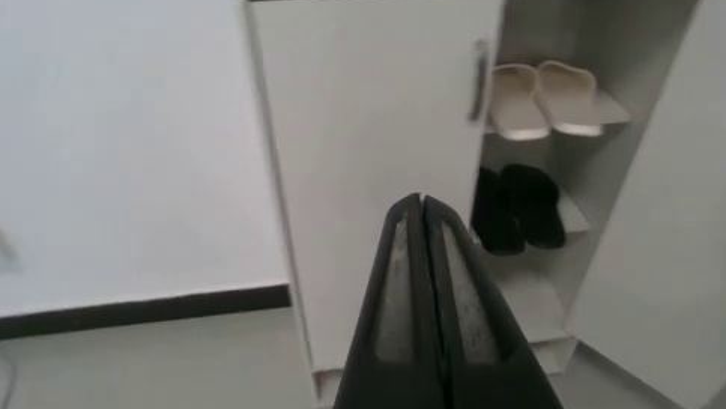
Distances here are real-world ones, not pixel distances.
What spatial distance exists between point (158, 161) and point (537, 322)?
0.764 m

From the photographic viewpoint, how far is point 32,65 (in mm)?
765

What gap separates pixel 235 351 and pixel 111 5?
696 mm

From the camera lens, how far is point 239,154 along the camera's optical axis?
89.9 centimetres

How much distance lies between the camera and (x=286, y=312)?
1144 millimetres

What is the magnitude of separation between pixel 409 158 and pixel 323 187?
0.109 m

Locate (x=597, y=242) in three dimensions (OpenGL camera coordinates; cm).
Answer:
(38.7, -6.3, -79.9)

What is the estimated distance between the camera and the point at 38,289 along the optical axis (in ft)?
3.388

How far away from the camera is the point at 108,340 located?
109.6 cm

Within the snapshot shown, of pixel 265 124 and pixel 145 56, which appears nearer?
pixel 265 124

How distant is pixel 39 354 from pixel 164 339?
0.262 m

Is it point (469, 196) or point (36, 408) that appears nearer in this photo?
point (469, 196)

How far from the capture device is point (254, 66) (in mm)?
489

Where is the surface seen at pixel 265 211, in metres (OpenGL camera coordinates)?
(-0.192, -0.014, -0.982)

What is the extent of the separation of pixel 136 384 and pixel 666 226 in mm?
1021

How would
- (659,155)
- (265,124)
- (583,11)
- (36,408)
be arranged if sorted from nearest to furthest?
1. (265,124)
2. (659,155)
3. (583,11)
4. (36,408)

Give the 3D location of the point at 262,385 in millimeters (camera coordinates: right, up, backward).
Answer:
(-209, -375, -1012)

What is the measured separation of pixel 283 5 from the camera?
46.3 centimetres

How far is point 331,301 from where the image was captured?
0.741 metres

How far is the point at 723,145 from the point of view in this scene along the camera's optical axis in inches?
23.14

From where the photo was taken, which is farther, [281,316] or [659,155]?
[281,316]

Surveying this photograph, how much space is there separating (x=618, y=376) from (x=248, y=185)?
0.858m

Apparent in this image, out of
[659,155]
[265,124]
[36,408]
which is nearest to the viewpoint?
[265,124]
